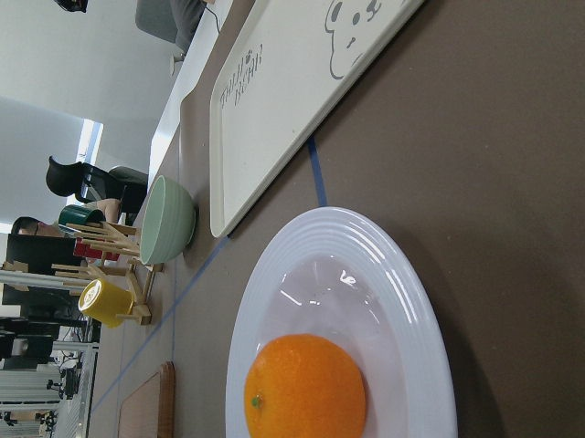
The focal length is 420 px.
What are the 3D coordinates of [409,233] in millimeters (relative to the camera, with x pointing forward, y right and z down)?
(242, 67, 9)

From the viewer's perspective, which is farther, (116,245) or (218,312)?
(116,245)

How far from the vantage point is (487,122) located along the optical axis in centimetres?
20.9

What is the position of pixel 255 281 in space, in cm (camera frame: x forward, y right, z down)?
(33.1, -2.9, 5.0)

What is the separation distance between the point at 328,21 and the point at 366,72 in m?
0.09

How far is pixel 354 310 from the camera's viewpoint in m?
0.26

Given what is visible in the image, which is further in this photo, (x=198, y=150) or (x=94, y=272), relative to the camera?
(x=94, y=272)

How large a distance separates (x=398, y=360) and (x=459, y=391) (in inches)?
1.29

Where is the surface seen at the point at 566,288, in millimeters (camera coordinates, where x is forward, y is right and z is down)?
(163, 106, 28)

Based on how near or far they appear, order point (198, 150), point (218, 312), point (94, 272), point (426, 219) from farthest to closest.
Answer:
point (94, 272), point (198, 150), point (218, 312), point (426, 219)

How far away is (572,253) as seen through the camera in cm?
16.3

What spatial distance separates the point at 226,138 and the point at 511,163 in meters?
0.42

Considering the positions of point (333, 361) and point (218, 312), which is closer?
point (333, 361)

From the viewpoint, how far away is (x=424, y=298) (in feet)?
0.61

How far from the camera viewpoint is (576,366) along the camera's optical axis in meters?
0.15

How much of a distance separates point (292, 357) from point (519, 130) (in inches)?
6.43

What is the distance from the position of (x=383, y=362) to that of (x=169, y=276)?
53.9 centimetres

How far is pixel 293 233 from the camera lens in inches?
11.50

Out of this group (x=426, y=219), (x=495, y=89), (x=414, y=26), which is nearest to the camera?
(x=495, y=89)

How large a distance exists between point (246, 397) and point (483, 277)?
0.15m

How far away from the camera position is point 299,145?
1.198 feet

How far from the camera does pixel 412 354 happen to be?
0.19 meters

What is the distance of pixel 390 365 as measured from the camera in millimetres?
222
